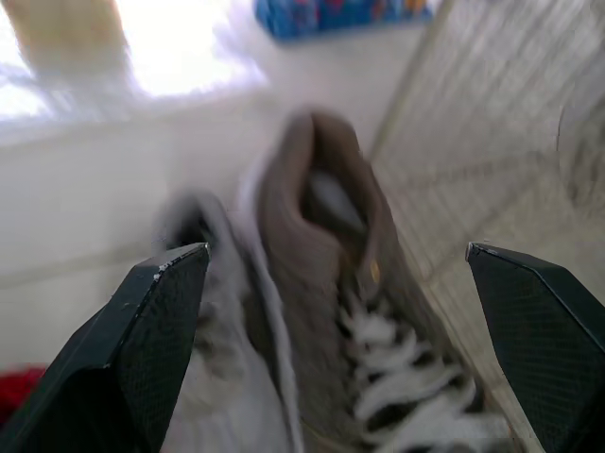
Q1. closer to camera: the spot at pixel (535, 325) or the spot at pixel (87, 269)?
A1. The spot at pixel (535, 325)

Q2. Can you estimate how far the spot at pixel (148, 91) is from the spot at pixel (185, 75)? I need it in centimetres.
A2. 3.4 cm

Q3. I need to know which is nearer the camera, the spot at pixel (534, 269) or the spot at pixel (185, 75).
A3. The spot at pixel (534, 269)

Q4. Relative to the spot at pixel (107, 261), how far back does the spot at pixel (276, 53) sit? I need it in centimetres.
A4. 13.5 cm

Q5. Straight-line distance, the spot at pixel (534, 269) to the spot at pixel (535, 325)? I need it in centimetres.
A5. 1.1 cm

